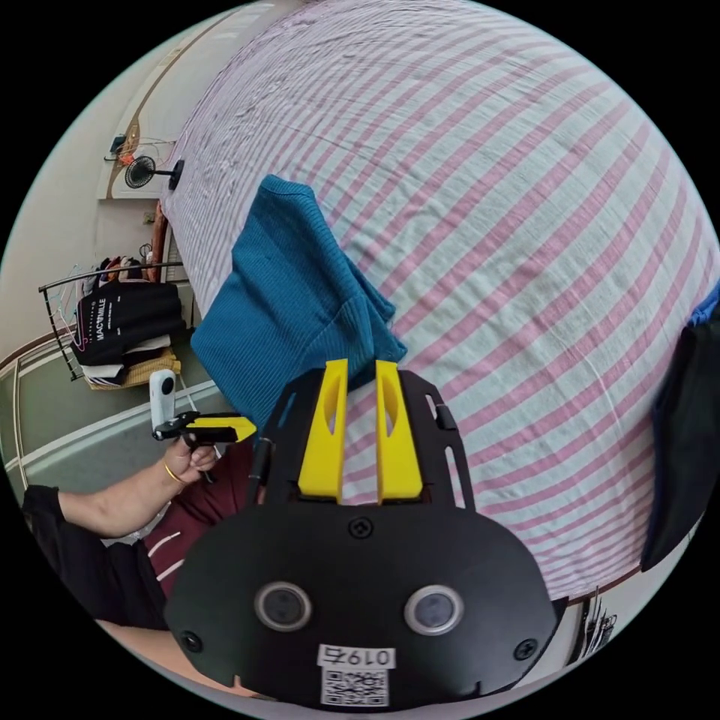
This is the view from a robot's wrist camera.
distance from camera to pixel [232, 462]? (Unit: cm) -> Approx. 40.4cm.
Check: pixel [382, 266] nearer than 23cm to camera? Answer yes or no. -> Yes.
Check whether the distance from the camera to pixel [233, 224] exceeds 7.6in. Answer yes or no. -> Yes.
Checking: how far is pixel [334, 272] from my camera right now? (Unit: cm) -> Approx. 16.8cm.
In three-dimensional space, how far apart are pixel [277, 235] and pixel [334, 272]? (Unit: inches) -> Approx. 3.7in.
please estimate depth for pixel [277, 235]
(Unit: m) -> Approx. 0.192m.
